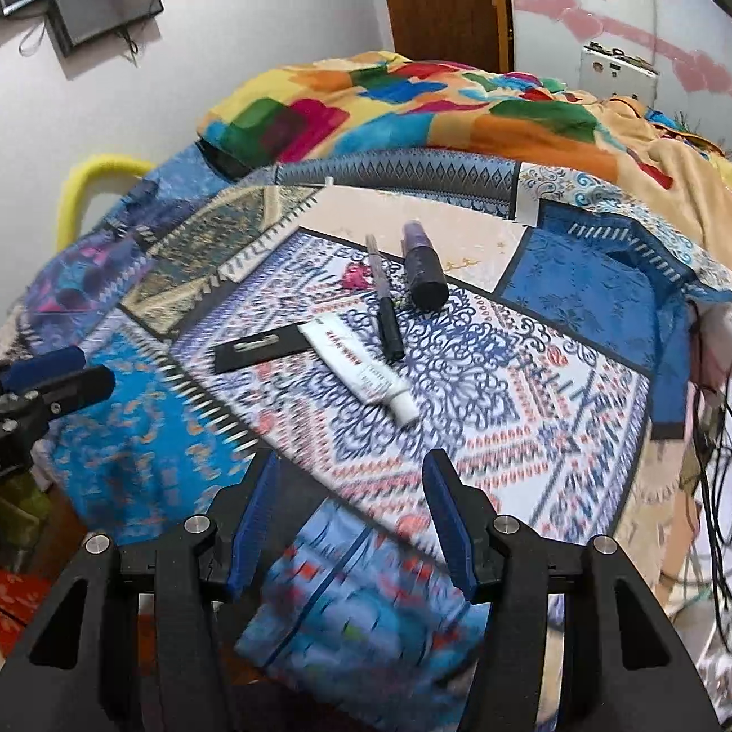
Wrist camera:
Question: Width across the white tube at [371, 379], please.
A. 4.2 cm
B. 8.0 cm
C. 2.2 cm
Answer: C.

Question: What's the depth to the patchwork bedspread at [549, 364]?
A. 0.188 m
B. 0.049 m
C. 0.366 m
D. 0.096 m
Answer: A.

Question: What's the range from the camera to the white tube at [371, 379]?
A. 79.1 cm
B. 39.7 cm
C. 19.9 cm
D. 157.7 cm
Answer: C.

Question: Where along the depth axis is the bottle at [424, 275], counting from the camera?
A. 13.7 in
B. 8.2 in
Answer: B.

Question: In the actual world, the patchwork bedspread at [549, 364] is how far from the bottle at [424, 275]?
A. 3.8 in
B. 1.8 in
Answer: A.

